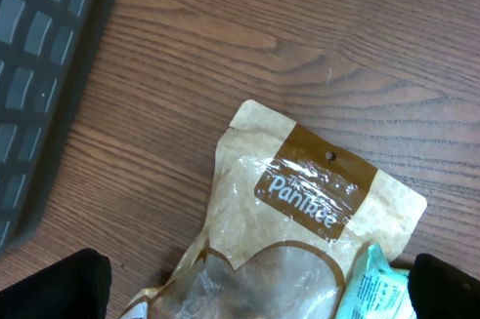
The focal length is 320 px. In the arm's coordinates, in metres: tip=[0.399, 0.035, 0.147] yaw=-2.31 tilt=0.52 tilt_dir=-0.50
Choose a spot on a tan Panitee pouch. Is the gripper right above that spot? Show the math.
Tan Panitee pouch: at (306, 204)
Going straight down, the gripper lands at: (279, 212)
Offset right in the picture ~ 0.019 m
Offset up in the picture ~ 0.005 m
Picture right, in the arm's axes = (cos(yaw), sin(yaw)) = (cos(-2.31), sin(-2.31)) = (-0.674, -0.739)
Picture up, in the arm's axes = (-sin(yaw), cos(yaw)) = (0.739, -0.674)
Move = offset right * picture right + offset up * picture up = 0.019 * (-0.674, -0.739) + 0.005 * (0.739, -0.674) = (-0.009, -0.017) m
New position = tip + move = (0.399, 0.035) + (-0.009, -0.017) = (0.390, 0.018) m
Distance to move = sqrt((-0.009)**2 + (-0.017)**2) = 0.019 m
Lined up (within 0.02 m)? 0.019 < 0.02, so yes
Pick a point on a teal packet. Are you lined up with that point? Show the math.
Teal packet: at (375, 307)
Going straight down, the gripper lands at: (279, 212)
Offset right in the picture ~ 0.065 m
Offset up in the picture ~ -0.059 m
Picture right, in the arm's axes = (cos(yaw), sin(yaw)) = (cos(-2.31), sin(-2.31)) = (-0.674, -0.739)
Picture up, in the arm's axes = (-sin(yaw), cos(yaw)) = (0.739, -0.674)
Move = offset right * picture right + offset up * picture up = 0.065 * (-0.674, -0.739) + (-0.059) * (0.739, -0.674) = (-0.087, -0.008) m
New position = tip + move = (0.399, 0.035) + (-0.087, -0.008) = (0.312, 0.027) m
Distance to move = sqrt((-0.087)**2 + (-0.008)**2) = 0.087 m
Lined up (within 0.02 m)? 0.087 >= 0.02, so no
